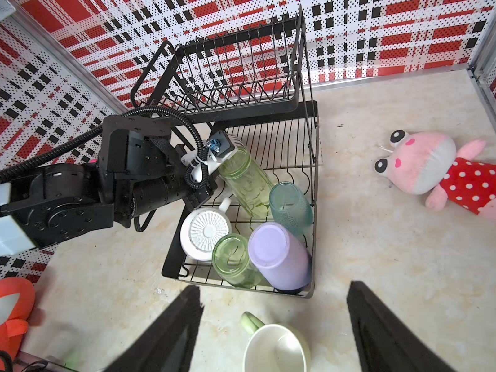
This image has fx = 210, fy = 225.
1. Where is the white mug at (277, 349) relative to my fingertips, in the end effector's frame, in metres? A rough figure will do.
In the end effector's frame, the offset from the fingertips to the white mug at (277, 349) is 0.01 metres right, 0.29 metres down and 0.13 metres forward.
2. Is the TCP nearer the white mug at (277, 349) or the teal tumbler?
For the white mug at (277, 349) versus the teal tumbler, the item nearer the tool tip is the teal tumbler.
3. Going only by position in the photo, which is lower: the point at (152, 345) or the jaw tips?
The point at (152, 345) is lower in the photo.
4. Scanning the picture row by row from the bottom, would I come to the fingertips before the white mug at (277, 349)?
No.
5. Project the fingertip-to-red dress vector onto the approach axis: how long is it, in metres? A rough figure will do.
Measured along the approach axis, the fingertips are short of the red dress by 0.24 metres.
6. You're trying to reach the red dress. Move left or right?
Relative to the gripper, the red dress is on the right.
